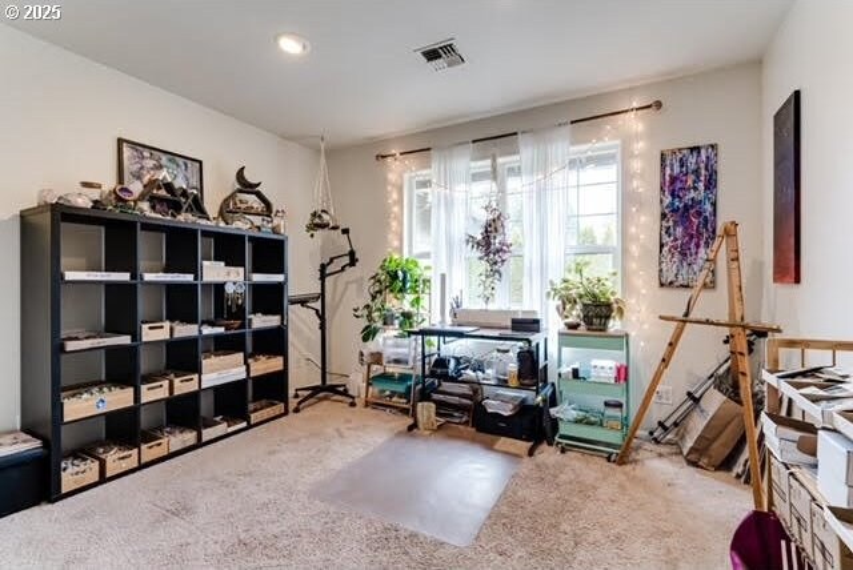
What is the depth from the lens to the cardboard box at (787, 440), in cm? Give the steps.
Opposite edges: (763, 436), (815, 436)
Physical size parallel to the image plane ≈ 15.3 cm
Size in the image = 815 - 763 = 52 px
Focal length ≈ 410 px
Depth = focal length * physical size / size in the image = 410 * 15.3 / 52 = 120.6 cm
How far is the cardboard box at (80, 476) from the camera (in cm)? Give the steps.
Opposite edges: (79, 453), (79, 489)
Physical size parallel to the image plane ≈ 20.1 cm
Size in the image = 489 - 453 = 36 px
Depth = focal length * physical size / size in the image = 410 * 20.1 / 36 = 228.9 cm
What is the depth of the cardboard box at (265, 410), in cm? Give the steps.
Opposite edges: (249, 416), (284, 404)
Physical size parallel to the image plane ≈ 31.4 cm
Size in the image = sqrt((284 - 249)^2 + (416 - 404)^2) = 37 px
Depth = focal length * physical size / size in the image = 410 * 31.4 / 37 = 347.9 cm
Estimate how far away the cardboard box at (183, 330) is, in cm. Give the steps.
Opposite edges: (170, 330), (198, 328)
Physical size parallel to the image plane ≈ 19.3 cm
Size in the image = sqrt((198 - 170)^2 + (330 - 328)^2) = 28 px
Depth = focal length * physical size / size in the image = 410 * 19.3 / 28 = 282.6 cm
